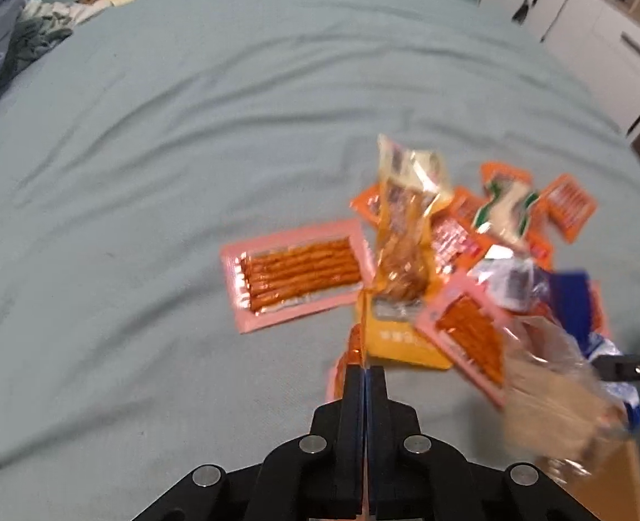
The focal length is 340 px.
Prompt: quick q: point (380,15) farther from cam than point (276,69)?
Response: yes

Prompt: Depth estimate for point (183,386), please.
Response: Point (183,386) sits about 7.8 inches away.

Prompt: Checking: how far is point (394,71) from my camera right now?
Response: 15.4 inches or so.

Prompt: Say the depth of point (261,483).
Response: Around 2.4 inches.

Prompt: Depth ordering question: point (210,155) in front of point (194,280) relative to the camera?
Response: no

Prompt: Point (261,483) to point (194,280), how far?
Response: It comes to 7.6 inches.

Prompt: how far apart point (276,69) and point (183,386)
Response: Around 14.1 inches, point to point.

